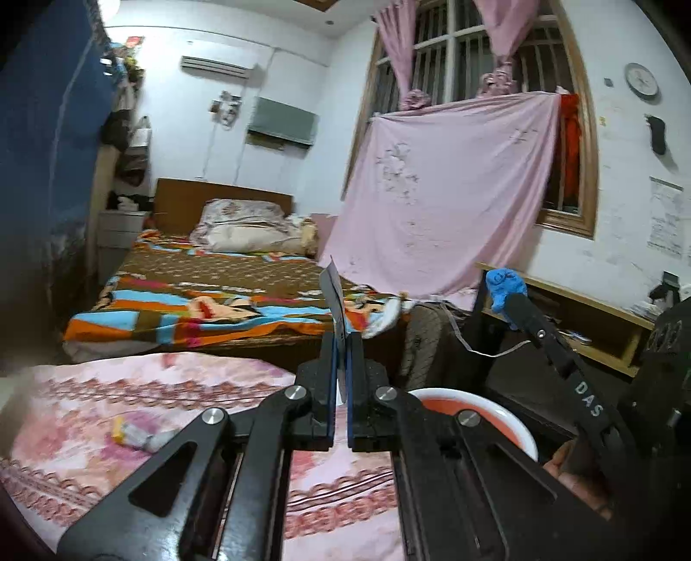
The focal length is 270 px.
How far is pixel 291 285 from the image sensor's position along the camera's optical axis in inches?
52.33

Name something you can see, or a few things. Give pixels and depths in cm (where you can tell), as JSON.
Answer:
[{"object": "thin flat wrapper", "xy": [335, 294]}, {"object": "pink floral bedspread", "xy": [130, 389], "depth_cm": 21.9}]

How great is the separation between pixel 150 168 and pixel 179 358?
2.47 meters

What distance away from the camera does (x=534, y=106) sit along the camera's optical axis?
82.5 centimetres

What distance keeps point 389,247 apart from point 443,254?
39.0 centimetres

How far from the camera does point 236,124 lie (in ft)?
7.21

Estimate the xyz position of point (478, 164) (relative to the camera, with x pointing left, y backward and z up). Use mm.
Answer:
(-690, -1123, 558)

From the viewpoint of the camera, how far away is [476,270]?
3.630ft

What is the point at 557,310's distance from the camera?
0.65 meters

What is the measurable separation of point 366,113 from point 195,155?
1.62 metres

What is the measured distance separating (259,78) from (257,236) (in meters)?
1.79

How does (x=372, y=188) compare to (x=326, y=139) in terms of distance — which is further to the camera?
(x=326, y=139)

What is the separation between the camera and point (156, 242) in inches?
63.27

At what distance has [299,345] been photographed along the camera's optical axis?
74.8 centimetres

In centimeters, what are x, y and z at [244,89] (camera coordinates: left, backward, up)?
(99.4, -210.6, 191.5)

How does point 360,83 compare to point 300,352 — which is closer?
point 300,352

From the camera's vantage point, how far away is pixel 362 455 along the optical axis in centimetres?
23.7

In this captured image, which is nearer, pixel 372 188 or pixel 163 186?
pixel 372 188
